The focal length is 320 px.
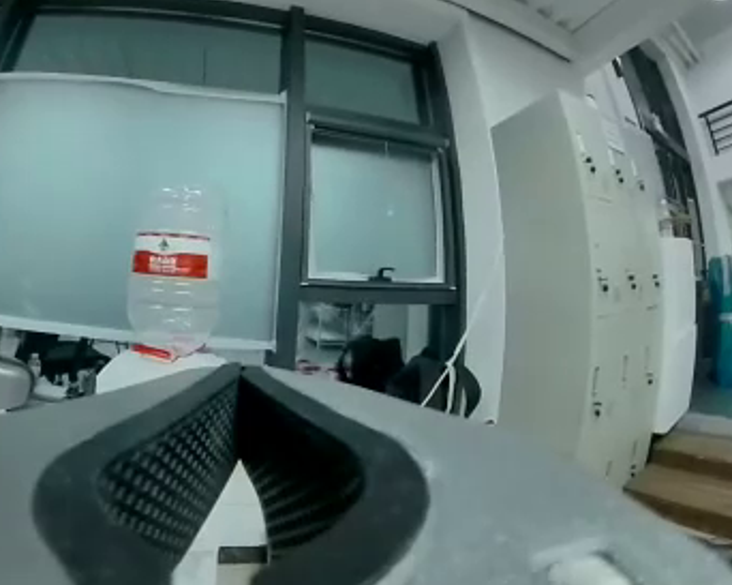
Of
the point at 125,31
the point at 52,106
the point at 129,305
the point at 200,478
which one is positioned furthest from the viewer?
the point at 125,31

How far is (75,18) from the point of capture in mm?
823

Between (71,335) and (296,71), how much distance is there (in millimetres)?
1601

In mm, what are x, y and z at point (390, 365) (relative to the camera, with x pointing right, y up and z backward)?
(137, -386, -1838)

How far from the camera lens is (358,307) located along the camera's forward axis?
1756 millimetres

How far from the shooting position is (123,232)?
1053mm

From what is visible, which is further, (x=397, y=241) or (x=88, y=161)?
(x=397, y=241)

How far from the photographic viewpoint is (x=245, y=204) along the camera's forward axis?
1299mm

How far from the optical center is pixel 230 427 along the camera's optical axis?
0.096m

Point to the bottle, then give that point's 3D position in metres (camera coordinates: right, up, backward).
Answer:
[180,273], at (-0.395, 0.028, -0.629)

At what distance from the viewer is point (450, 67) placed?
1674 millimetres

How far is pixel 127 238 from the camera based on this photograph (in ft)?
3.493

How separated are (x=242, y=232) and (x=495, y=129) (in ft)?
4.244

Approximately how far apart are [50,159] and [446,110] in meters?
2.068

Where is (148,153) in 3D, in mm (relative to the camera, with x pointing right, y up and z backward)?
(-902, 577, -1071)

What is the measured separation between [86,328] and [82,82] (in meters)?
1.165

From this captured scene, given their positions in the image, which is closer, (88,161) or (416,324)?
(88,161)

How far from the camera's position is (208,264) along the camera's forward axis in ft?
2.234
